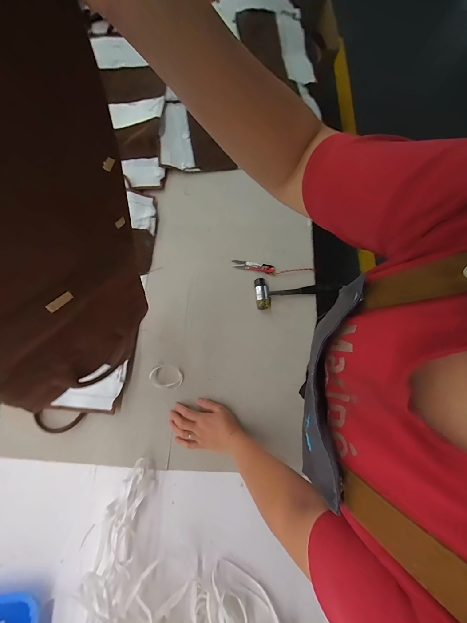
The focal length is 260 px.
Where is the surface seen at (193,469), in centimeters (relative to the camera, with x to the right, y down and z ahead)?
(-8.2, 31.9, 53.6)

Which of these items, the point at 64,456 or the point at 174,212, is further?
the point at 174,212

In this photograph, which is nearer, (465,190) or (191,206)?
(465,190)

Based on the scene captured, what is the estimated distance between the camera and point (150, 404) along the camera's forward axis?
1.839 ft

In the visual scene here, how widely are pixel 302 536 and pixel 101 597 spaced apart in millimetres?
372

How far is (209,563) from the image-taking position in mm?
498

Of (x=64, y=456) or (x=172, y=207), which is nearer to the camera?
(x=64, y=456)

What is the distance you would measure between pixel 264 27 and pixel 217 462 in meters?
1.20

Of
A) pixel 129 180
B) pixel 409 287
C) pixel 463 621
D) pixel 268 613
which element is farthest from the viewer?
pixel 129 180

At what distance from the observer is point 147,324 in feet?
1.95

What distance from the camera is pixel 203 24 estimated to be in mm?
173

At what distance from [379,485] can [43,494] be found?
630mm

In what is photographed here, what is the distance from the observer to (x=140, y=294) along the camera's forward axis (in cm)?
43.4

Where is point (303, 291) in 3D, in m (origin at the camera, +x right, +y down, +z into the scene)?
(0.164, -0.049, 0.616)

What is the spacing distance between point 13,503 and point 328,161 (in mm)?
779

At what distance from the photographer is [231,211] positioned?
0.65 metres

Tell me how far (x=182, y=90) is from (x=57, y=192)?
167mm

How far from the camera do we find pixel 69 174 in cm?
26.5

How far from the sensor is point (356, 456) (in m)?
0.22

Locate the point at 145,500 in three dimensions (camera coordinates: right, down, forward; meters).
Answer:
(-0.169, 0.362, 0.510)

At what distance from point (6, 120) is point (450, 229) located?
0.38 m

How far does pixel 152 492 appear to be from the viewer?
51.8 centimetres

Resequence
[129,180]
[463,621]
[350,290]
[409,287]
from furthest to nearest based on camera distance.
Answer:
[129,180]
[350,290]
[409,287]
[463,621]
